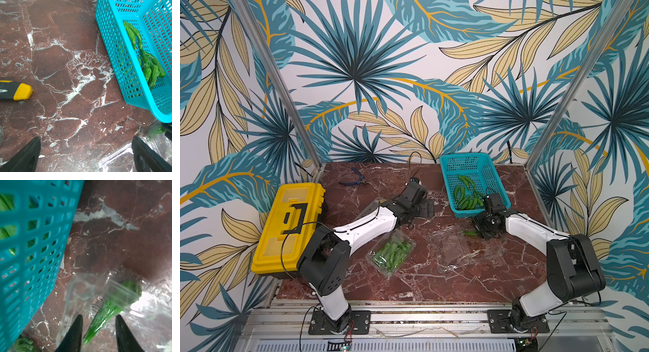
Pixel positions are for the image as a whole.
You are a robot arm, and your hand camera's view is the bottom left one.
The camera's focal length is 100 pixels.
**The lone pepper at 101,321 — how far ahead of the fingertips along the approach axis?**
The lone pepper at 101,321: 1.3 cm.

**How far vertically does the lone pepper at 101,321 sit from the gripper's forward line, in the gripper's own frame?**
Moving 2.2 cm down aligns it.

